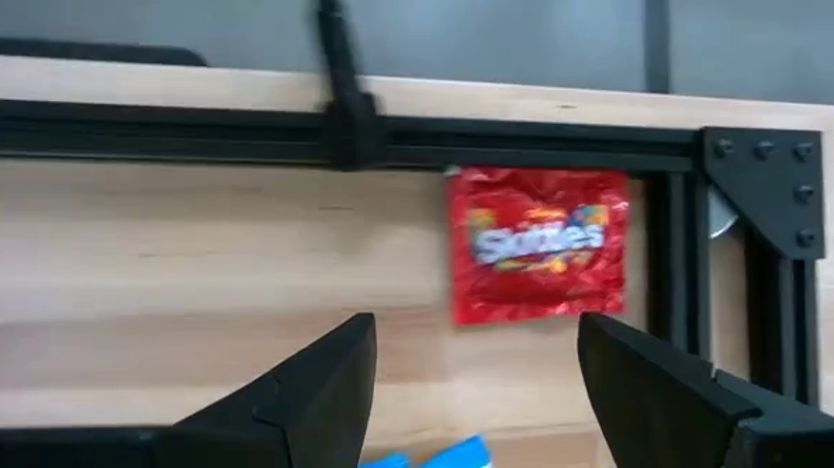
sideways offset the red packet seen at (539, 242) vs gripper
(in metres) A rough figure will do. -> Right by 0.03 m.
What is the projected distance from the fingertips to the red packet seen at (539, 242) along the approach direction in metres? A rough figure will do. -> About 0.11 m.
